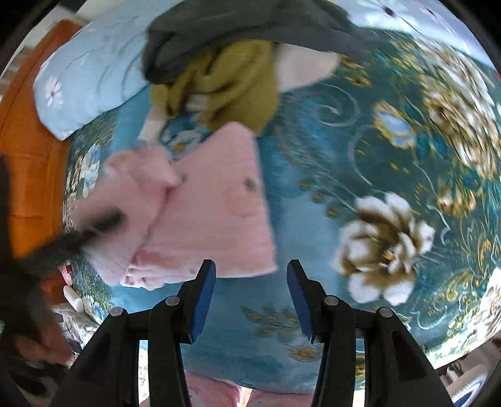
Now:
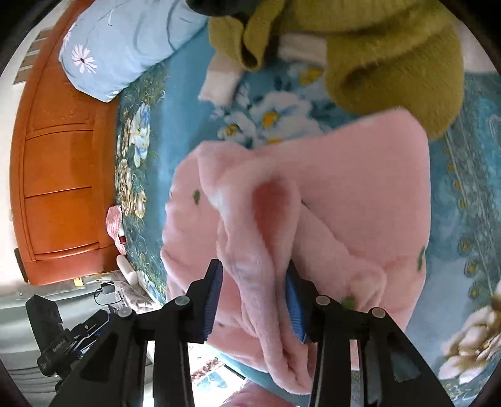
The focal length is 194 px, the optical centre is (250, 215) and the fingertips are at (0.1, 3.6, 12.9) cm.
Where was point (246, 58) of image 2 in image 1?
[169, 110]
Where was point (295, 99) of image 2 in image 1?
[193, 134]
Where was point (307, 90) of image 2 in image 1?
[200, 127]
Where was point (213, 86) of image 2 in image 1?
[147, 130]
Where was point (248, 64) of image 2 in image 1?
[170, 114]
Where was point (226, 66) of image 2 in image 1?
[157, 116]
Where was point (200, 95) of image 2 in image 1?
[139, 136]
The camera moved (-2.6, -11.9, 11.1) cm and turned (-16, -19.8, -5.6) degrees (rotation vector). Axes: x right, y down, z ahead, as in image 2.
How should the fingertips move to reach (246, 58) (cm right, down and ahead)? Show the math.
In image 1: (169, 110)
Lens distortion: too large to triangulate
Depth by eye ≈ 16.2 cm
Right of the camera ≈ -0.4 cm
Down from the camera ≈ -17.3 cm
Offset = (right, down, depth) − fingertips = (-0.4, -17.3, 16.2) − (0.1, 3.6, 12.9) = (-0.5, -20.9, 3.3) cm
Between the fingers? no
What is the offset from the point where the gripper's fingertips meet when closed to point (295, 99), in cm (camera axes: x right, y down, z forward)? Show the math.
In image 1: (193, 134)
Lens distortion: noticeable, but triangulation still works here
With the camera's turn undone = (193, 134) rotated by (16, 19.8, 5.6) degrees = (270, 62)
Parallax in y = 62 − 99 = -37 px
Pixels from centre = 62 − 215 = -153 px
Depth = (focal length × move down − pixels from centre × move ahead) / parallax = (194 × (-11.9) − (-153) × 11.1) / (-37) = (-2308.6 − (-1698.3)) / (-37) = -610.3 / (-37) = 16.5 cm
Right of the camera ≈ 4.5 cm
Down from the camera ≈ -11.5 cm
Offset = (right, down, depth) − fingertips = (4.5, -11.5, 16.5) − (0.1, 3.6, 12.9) = (4.4, -15.1, 3.6) cm
Between the fingers? no
